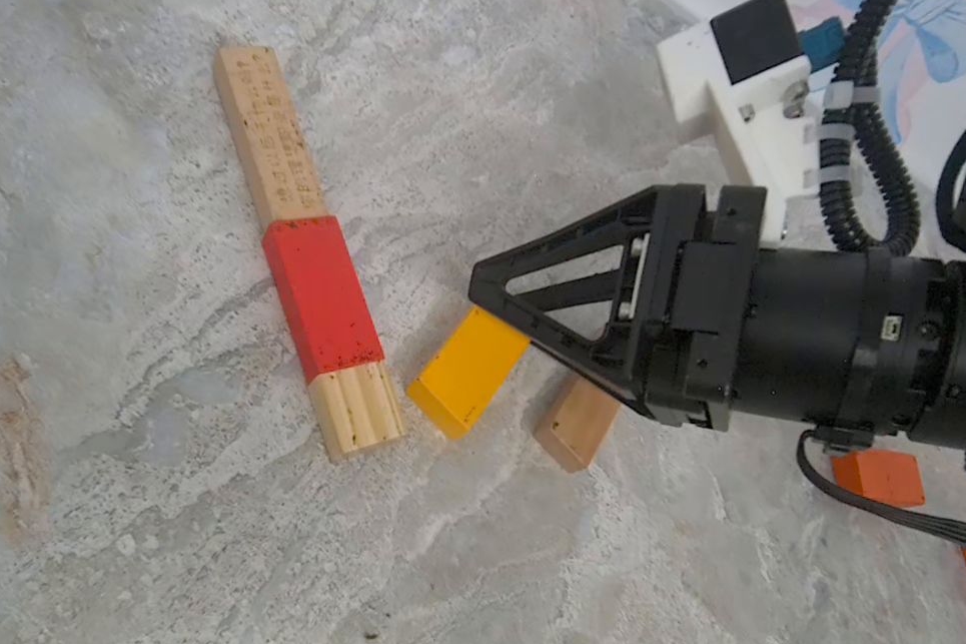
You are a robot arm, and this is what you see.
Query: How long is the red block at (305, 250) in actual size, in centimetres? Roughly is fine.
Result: 6
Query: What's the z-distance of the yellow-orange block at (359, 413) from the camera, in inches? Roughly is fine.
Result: 10
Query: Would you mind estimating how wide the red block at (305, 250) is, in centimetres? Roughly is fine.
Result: 3
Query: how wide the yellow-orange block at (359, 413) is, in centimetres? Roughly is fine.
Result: 3
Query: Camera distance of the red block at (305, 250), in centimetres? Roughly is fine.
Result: 26
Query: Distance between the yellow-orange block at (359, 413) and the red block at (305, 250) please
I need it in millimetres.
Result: 63
